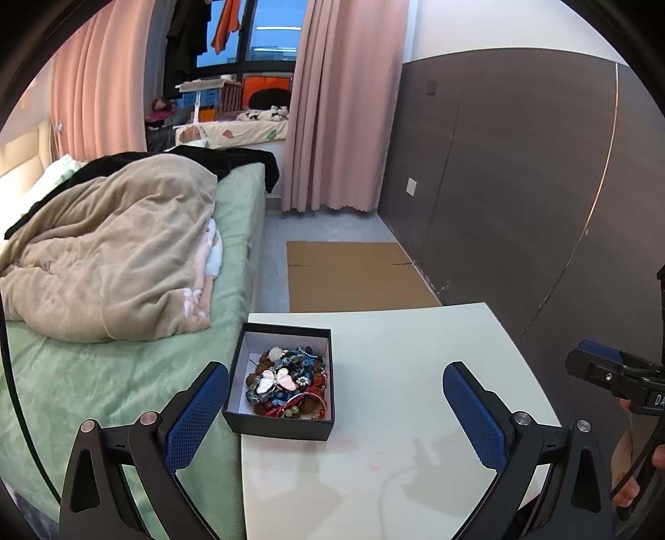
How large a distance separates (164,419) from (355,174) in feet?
5.674

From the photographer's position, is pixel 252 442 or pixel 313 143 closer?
pixel 252 442

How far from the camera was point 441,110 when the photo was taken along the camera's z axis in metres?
0.951

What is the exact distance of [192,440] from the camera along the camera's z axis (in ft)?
0.218

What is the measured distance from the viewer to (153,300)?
30.4 cm

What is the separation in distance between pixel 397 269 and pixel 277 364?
1.131 metres

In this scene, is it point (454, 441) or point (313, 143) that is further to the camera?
point (313, 143)

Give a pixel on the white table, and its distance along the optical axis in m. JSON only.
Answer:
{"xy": [415, 353], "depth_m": 0.350}

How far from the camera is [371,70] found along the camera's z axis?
112.5 centimetres

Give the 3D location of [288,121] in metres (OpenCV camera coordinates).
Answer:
(-0.269, -0.976, 1.251)

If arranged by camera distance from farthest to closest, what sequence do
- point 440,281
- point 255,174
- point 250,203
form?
point 440,281 > point 255,174 > point 250,203

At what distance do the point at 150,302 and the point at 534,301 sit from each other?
94.3cm

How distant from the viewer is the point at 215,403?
0.287ft

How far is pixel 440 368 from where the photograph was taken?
33.2cm

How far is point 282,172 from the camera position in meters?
1.470

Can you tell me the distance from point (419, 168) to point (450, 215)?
1.300ft

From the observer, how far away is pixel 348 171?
157.4cm

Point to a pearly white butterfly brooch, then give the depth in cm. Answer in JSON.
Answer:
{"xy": [275, 381], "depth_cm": 24.7}

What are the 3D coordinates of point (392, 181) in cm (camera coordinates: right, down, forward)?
(38.5, -70.9, 155.5)
